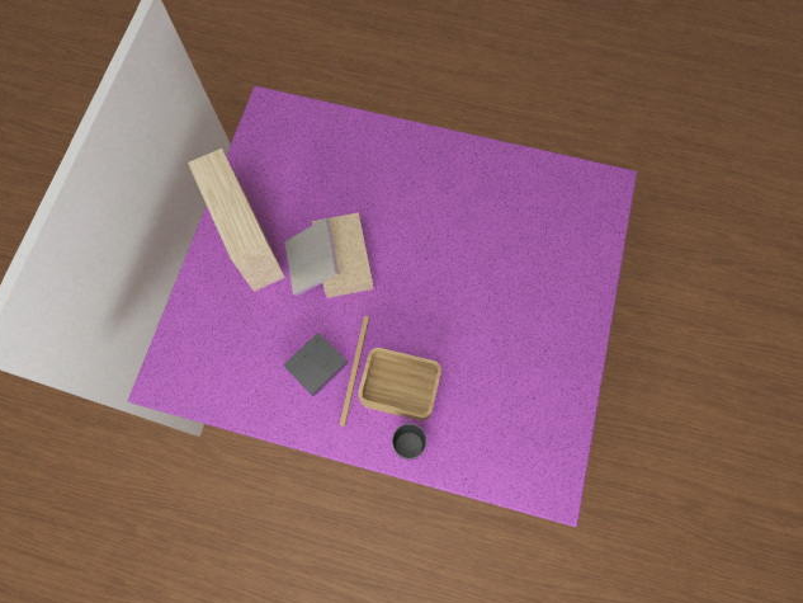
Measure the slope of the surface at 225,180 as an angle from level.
Roughly 0°
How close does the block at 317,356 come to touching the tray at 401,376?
Roughly 3.6 centimeters
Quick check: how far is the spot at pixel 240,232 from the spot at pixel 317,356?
Roughly 24.7 centimeters
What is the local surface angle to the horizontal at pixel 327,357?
Roughly 1°
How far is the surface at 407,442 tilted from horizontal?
Roughly 1°
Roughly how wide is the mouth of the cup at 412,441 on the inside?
Roughly 5.2 centimeters
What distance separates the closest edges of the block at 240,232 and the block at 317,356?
Roughly 13.2 centimeters
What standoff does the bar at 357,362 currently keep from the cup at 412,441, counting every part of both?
Roughly 8.8 centimeters
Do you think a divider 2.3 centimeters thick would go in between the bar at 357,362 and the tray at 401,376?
No
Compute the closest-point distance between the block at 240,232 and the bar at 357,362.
Roughly 17.0 centimeters
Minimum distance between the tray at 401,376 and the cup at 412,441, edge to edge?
Roughly 1.9 centimeters
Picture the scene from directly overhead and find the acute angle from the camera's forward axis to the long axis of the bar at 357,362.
Roughly 12°
